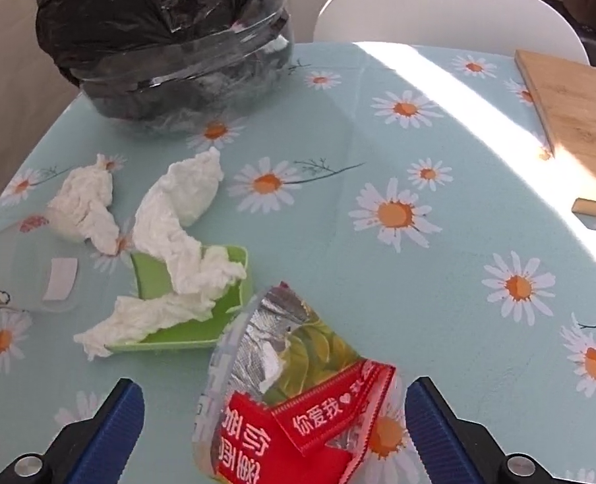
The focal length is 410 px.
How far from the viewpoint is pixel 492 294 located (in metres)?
0.242

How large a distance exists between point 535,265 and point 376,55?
30.9cm

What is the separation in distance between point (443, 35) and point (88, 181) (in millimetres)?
471

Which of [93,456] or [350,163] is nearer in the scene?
[93,456]

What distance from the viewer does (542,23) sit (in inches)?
16.27

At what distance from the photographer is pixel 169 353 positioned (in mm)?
247

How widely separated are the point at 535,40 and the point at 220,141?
43.0 cm

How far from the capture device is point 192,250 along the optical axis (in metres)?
0.234

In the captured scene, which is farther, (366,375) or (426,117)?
(426,117)

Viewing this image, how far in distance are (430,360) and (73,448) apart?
0.655ft

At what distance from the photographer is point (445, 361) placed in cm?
22.0

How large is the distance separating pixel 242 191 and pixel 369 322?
0.496 feet

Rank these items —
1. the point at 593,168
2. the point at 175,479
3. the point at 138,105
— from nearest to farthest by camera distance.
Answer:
the point at 175,479 < the point at 593,168 < the point at 138,105

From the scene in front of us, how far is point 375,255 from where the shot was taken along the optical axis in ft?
0.890

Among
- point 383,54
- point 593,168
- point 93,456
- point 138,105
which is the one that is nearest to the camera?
point 93,456

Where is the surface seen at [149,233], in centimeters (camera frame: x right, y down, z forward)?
(-9.4, -0.7, 24.8)

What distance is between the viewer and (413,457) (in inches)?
7.46

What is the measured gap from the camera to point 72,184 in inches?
12.61

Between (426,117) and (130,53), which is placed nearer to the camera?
(130,53)

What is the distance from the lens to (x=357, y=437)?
7.33 inches

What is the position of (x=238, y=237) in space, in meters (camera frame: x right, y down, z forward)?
(-0.043, -0.004, 0.296)

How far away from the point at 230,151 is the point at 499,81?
0.989 feet

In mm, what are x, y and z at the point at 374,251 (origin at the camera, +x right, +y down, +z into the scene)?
(52, 6, 274)
